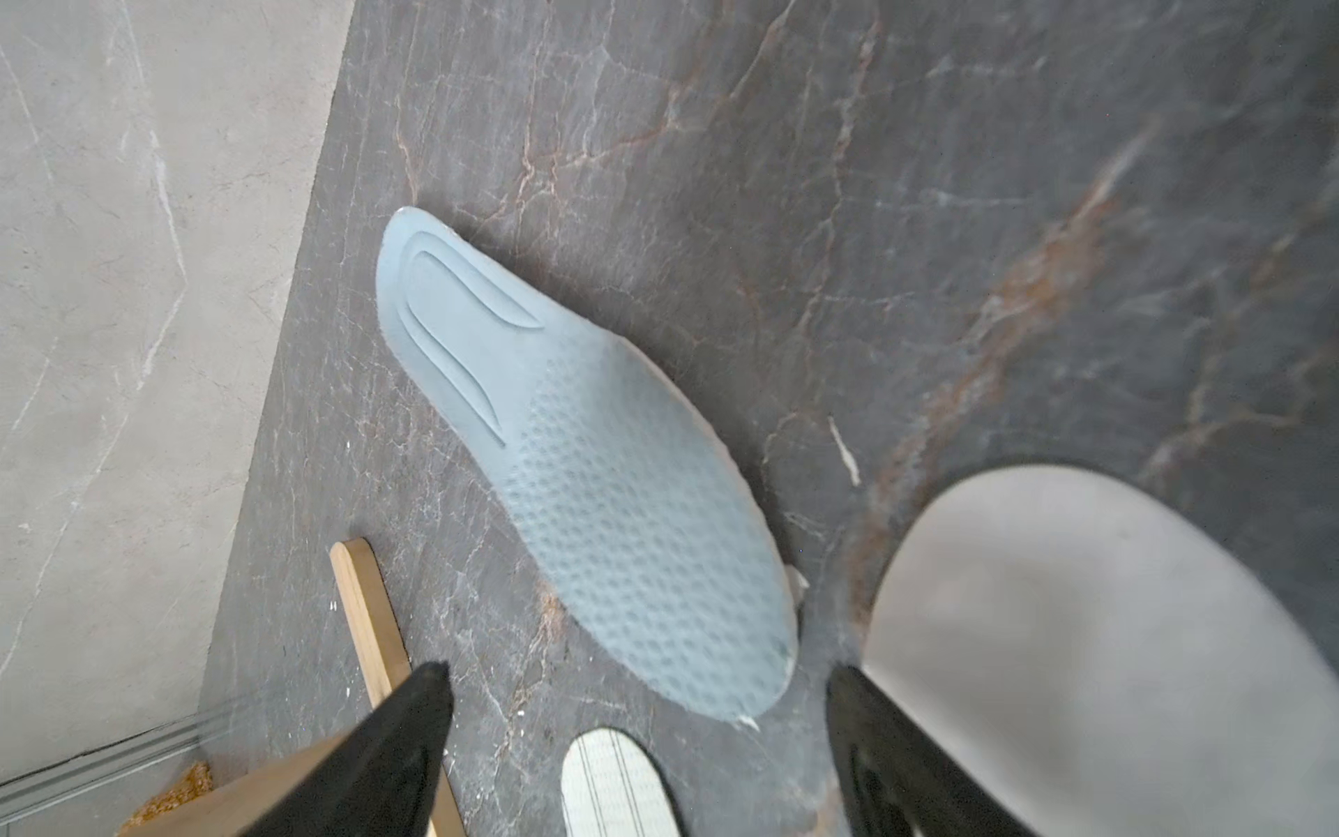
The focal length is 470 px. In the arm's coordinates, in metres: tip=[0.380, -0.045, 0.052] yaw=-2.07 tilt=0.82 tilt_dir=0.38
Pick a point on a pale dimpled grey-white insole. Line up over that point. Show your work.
Pale dimpled grey-white insole: at (699, 600)
Going straight down, the gripper lands at: (734, 630)
Offset right in the image: about -0.011 m
Offset up in the image: about 0.005 m
Image right, in the arm's axes = (cos(yaw), sin(yaw)) = (cos(-2.07), sin(-2.07)) = (-0.479, -0.878)
Image up, in the arm's axes = (-sin(yaw), cos(yaw)) = (0.878, -0.479)
Move = offset right * image right + offset up * image up = -0.011 * (-0.479, -0.878) + 0.005 * (0.878, -0.479) = (0.010, 0.007) m
New position = tip + move = (0.380, -0.045) + (0.010, 0.007) = (0.390, -0.038) m
Length of the move = sqrt(0.010^2 + 0.007^2) = 0.012 m
Lined up already (within 0.02 m)? 0.012 < 0.02, so yes
